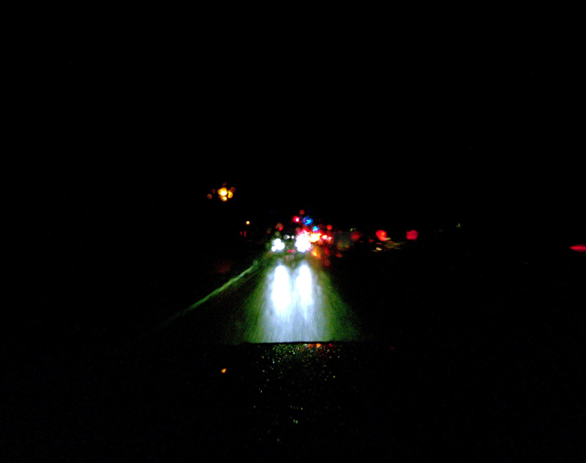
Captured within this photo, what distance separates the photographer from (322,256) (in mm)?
15062

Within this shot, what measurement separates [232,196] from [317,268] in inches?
573

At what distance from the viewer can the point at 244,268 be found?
955 cm

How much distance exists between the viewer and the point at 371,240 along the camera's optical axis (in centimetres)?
1423

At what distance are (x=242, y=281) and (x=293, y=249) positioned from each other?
6.75m

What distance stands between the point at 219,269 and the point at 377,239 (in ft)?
30.3

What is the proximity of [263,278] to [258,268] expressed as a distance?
246 cm

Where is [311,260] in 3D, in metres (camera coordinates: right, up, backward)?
(1.13, -1.78, -13.10)

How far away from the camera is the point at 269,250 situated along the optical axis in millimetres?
19484

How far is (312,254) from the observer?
55.2 ft

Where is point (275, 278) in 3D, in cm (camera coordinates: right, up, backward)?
(-68, -180, -810)

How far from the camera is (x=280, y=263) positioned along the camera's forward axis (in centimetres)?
1208

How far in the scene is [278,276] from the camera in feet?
27.8

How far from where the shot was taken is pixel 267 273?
30.1 feet

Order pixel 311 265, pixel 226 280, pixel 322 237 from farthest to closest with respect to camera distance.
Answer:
pixel 322 237 → pixel 311 265 → pixel 226 280

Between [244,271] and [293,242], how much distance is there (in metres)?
6.38

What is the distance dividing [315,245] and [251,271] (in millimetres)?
17703

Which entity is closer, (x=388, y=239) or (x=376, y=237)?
(x=388, y=239)

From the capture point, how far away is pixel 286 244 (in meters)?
13.4

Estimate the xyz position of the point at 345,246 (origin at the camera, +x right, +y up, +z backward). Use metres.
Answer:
(6.28, -1.74, -25.39)

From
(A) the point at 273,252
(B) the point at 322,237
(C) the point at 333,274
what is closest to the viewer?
(C) the point at 333,274

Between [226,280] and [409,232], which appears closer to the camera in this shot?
[226,280]
